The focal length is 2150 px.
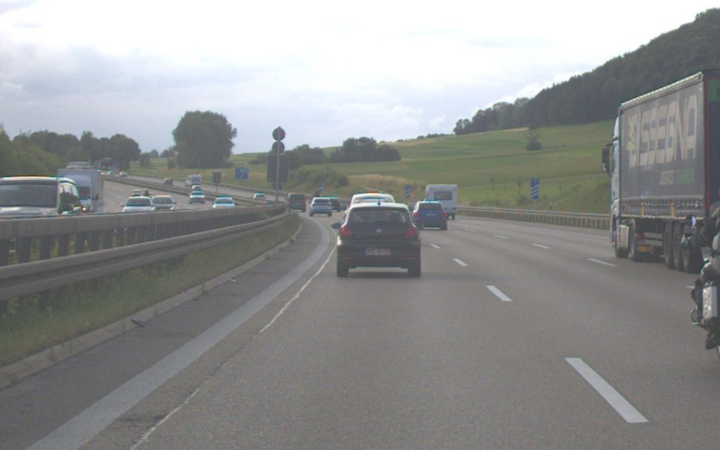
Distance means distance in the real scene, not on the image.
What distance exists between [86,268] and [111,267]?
1389 millimetres

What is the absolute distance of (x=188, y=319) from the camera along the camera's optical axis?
2625 centimetres

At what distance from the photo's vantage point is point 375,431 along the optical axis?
14.2 metres

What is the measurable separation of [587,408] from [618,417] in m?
0.65

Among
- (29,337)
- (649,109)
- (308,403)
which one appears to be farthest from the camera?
(649,109)

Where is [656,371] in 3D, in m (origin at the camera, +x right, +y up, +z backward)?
(2.62, -1.28, -18.88)

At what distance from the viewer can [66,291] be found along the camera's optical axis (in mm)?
24739

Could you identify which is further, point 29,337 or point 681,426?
point 29,337

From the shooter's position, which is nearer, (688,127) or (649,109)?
(688,127)

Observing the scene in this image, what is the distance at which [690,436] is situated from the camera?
13.7 metres

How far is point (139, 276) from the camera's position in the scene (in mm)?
28045

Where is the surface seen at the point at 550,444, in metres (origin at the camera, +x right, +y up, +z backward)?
(1.18, -1.35, -13.26)

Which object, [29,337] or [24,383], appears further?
[29,337]

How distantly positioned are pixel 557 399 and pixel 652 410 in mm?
1141

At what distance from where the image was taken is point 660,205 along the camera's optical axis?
51126 millimetres

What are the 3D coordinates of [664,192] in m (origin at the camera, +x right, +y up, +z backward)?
(7.12, 0.75, -49.94)

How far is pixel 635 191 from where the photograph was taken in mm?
56467

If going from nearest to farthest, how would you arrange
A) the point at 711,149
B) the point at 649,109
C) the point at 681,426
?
the point at 681,426 < the point at 711,149 < the point at 649,109

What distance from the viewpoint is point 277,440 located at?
44.7 feet

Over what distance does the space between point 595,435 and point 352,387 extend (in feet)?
12.8

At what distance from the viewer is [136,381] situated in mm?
17586

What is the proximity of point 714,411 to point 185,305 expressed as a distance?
14088 millimetres

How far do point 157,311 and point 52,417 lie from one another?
11400 millimetres
